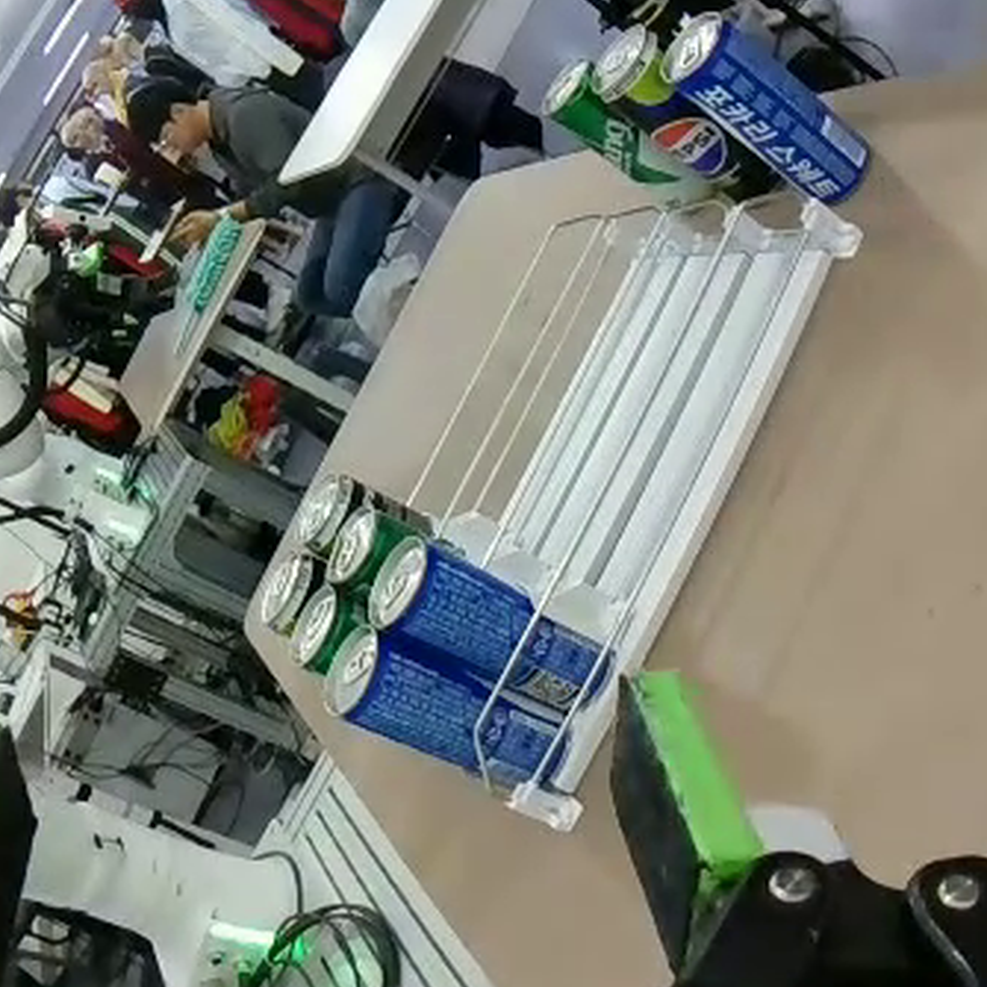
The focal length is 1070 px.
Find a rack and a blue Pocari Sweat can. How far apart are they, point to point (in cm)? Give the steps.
Rack: at (602, 464), depth ~ 69.7 cm
Blue Pocari Sweat can: at (393, 693), depth ~ 53.7 cm
Offset in the image plane ~ 18.2 cm
Depth offset = 69.7 - 53.7 = 16.0 cm
Distance = sqrt(offset in the image plane**2 + depth offset**2) = sqrt(18.2**2 + 16.0**2) = 24.2 cm
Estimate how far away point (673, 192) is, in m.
0.736
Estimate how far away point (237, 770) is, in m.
3.288
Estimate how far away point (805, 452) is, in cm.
53.3
